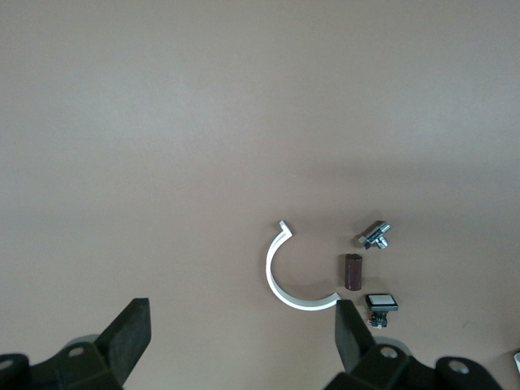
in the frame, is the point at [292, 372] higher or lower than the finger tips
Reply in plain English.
In the frame, the point at [292, 372] appears lower than the finger tips.
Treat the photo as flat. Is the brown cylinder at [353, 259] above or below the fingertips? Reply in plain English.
In the photo, the brown cylinder at [353, 259] is above the fingertips.
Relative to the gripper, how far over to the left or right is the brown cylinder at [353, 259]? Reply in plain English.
The lateral move that lines the hand up with the brown cylinder at [353, 259] is 17.1 cm right.
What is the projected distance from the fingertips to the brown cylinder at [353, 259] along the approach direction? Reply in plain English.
In the pointing direction, the distance still to close between the jaws and the brown cylinder at [353, 259] is 39.3 cm.
